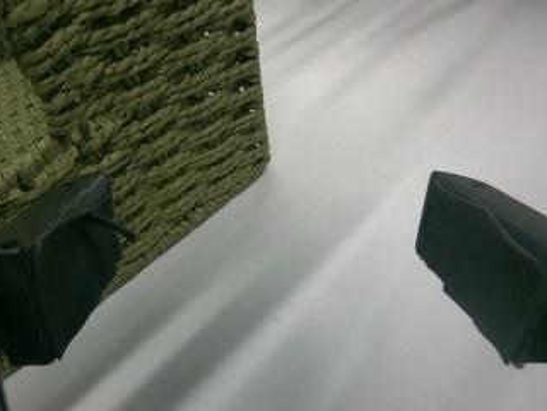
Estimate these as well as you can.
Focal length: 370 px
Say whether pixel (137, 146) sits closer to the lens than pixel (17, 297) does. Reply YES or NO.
NO
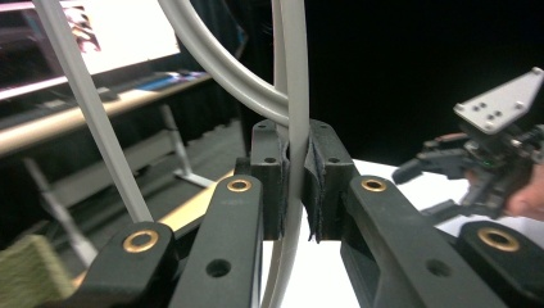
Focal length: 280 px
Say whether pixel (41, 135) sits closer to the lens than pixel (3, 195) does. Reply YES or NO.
YES
